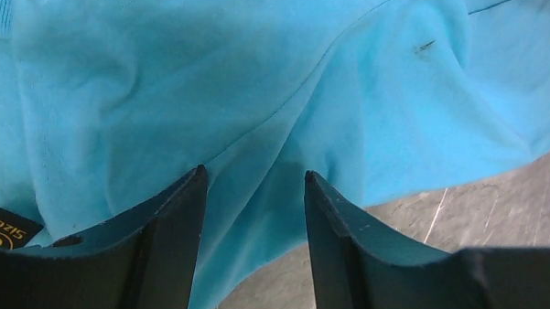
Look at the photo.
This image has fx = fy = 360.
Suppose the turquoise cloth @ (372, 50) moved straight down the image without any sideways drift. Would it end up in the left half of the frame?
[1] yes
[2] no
[2]
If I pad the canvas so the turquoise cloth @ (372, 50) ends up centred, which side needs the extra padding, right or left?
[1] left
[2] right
[2]
